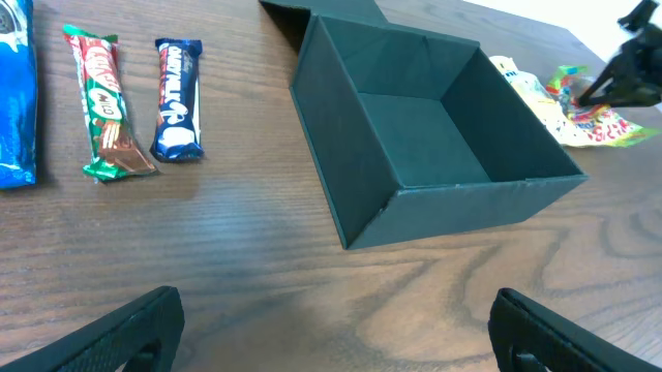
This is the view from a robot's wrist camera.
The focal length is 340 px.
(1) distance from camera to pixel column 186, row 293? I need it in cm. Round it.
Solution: 19cm
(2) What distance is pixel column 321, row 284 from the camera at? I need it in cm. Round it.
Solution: 23cm
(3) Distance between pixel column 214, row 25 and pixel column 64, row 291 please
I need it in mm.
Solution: 290mm
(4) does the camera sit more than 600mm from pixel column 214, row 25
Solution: nope
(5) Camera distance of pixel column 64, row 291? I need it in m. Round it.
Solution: 0.17m
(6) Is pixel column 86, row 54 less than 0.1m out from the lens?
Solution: nope
